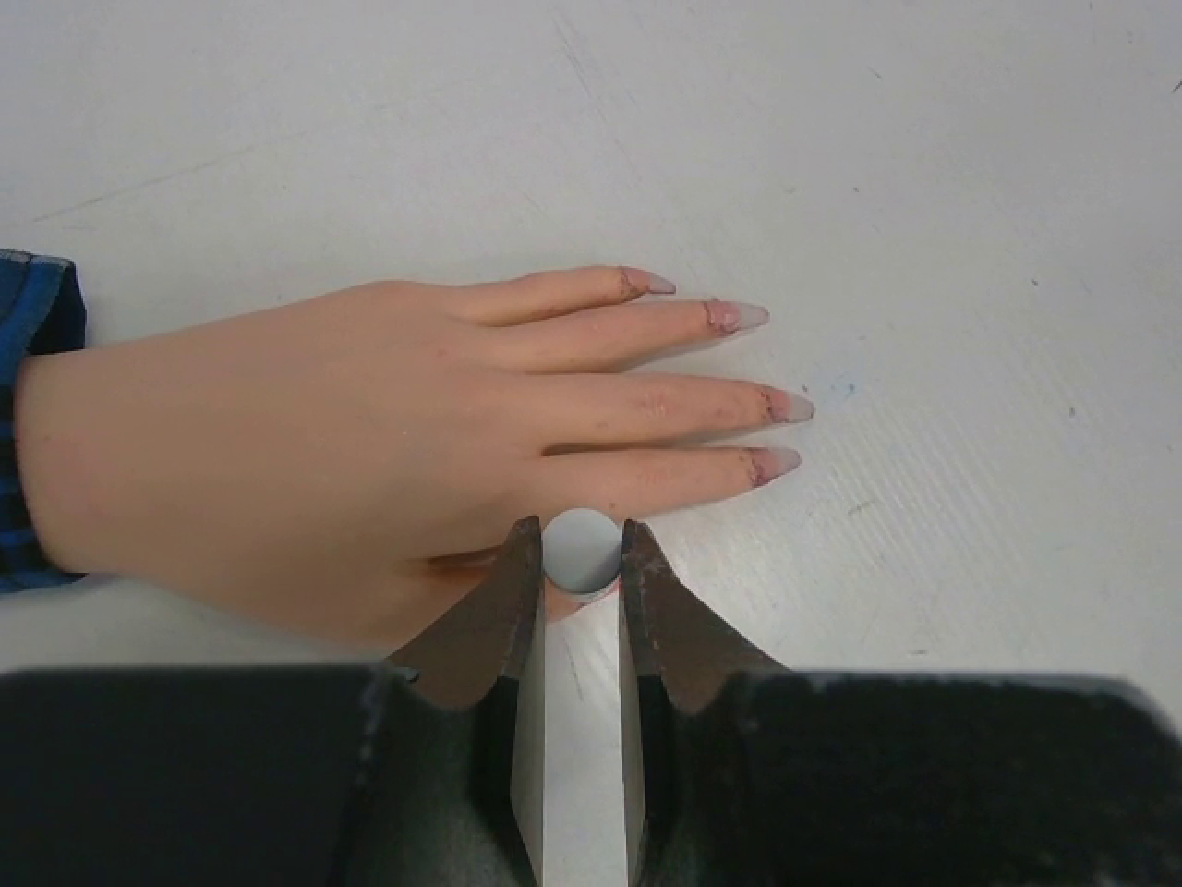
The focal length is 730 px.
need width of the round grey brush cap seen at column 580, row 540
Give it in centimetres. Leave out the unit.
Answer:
1.3
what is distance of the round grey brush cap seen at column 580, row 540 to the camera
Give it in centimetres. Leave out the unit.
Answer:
12.9
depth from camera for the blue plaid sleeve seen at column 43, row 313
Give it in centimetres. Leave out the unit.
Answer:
15.3
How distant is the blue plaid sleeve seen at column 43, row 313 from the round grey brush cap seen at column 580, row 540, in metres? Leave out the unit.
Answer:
0.126
